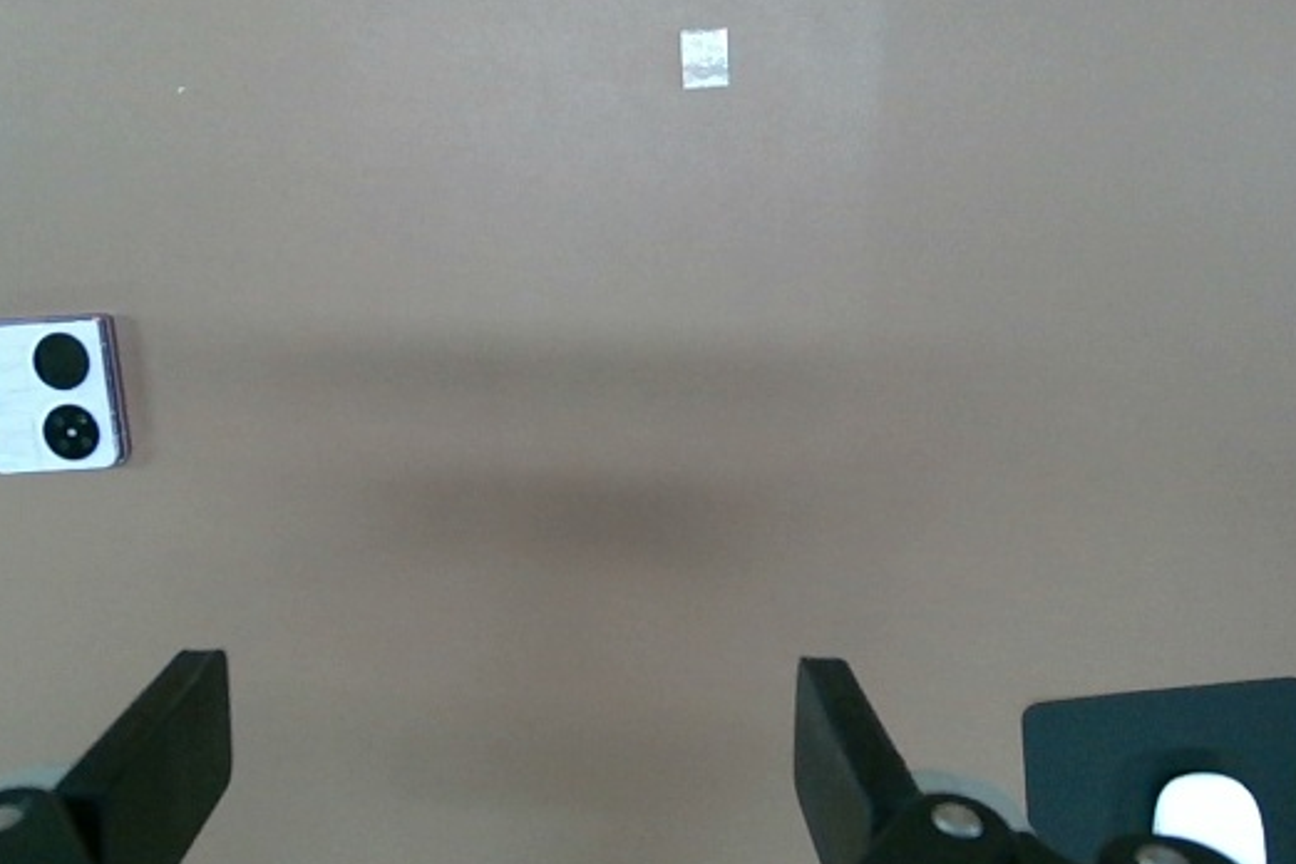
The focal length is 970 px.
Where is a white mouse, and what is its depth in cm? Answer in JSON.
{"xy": [1205, 810], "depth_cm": 53.9}
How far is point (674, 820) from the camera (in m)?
0.567
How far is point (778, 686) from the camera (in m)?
0.552
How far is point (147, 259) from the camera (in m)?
0.524
